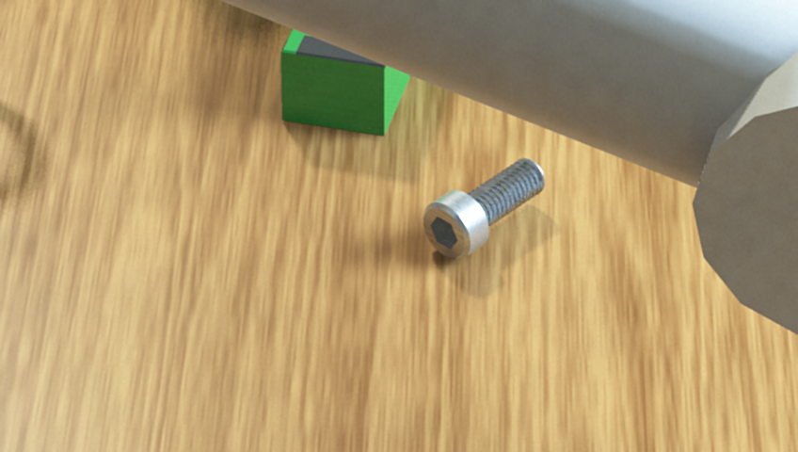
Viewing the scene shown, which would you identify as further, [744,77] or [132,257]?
[132,257]

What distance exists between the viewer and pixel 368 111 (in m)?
1.40

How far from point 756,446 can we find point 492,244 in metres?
0.15

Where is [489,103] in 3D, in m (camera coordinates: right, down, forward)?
(0.027, -0.036, 1.006)

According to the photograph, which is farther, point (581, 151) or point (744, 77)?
point (581, 151)

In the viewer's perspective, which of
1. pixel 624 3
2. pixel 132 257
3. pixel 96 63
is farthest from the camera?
pixel 96 63

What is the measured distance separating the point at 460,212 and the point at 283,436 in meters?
0.13

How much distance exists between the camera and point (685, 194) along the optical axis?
1.38 metres

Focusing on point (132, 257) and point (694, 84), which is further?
point (132, 257)

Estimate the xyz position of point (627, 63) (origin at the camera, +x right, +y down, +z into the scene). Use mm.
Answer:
(65, -46, 980)

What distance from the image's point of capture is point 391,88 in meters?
1.40

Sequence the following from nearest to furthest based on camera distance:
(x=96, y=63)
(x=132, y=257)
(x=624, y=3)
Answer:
(x=624, y=3)
(x=132, y=257)
(x=96, y=63)

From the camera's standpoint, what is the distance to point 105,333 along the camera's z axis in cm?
130.4

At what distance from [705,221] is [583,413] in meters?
0.29

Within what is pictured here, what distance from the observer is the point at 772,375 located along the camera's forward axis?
128.7cm

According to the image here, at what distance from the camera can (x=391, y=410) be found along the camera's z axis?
127.0 centimetres

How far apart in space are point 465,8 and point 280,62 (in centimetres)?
47.3

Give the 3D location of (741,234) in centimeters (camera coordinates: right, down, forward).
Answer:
(9.8, 0.3, 98.9)

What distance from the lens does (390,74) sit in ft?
4.58

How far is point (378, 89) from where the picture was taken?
4.565 feet

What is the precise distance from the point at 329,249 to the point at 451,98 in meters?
0.11

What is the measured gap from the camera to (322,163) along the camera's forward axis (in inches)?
54.76

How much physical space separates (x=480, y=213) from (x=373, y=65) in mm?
91
